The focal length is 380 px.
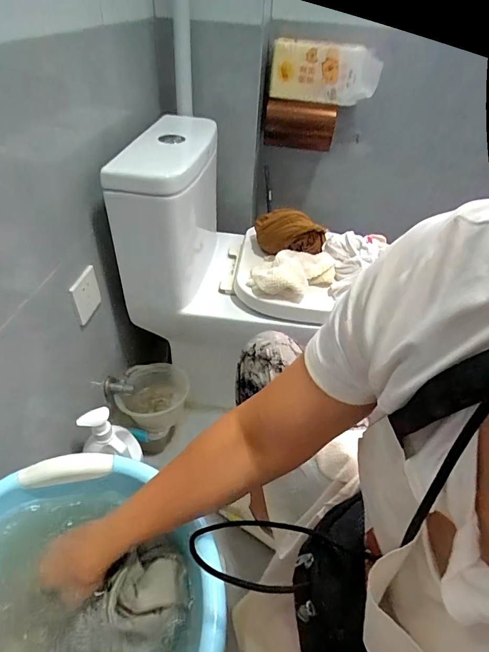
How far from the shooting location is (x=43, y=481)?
19.09 inches

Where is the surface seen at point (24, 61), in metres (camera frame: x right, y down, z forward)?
(-0.377, -0.454, 0.654)

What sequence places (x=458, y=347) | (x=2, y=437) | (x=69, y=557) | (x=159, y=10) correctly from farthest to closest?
(x=159, y=10) > (x=2, y=437) > (x=69, y=557) > (x=458, y=347)

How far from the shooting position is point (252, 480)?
1.271ft

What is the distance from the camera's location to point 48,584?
0.433 m

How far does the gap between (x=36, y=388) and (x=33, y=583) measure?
0.388 m

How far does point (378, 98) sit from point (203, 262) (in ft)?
2.359

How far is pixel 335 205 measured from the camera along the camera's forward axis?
4.843ft

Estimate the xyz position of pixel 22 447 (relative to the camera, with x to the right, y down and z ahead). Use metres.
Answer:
(-0.443, 0.241, 0.760)

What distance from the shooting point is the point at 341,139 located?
3.971 feet

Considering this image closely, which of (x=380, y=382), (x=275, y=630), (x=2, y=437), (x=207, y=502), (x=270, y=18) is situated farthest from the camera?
(x=270, y=18)

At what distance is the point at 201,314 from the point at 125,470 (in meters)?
0.415

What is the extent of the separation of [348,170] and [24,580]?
1381mm

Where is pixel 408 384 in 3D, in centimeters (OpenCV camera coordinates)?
(10.6, 3.8, 24.7)

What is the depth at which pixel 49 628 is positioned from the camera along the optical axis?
40.8 cm

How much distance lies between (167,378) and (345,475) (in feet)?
1.987

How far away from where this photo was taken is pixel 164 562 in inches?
17.68

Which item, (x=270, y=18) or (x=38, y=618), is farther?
(x=270, y=18)

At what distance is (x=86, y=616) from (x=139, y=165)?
2.372 ft

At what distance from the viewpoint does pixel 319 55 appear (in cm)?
104.8

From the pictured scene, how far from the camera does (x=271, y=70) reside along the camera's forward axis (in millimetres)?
1073

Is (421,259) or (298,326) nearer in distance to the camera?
(421,259)

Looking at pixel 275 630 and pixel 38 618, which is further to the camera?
pixel 275 630
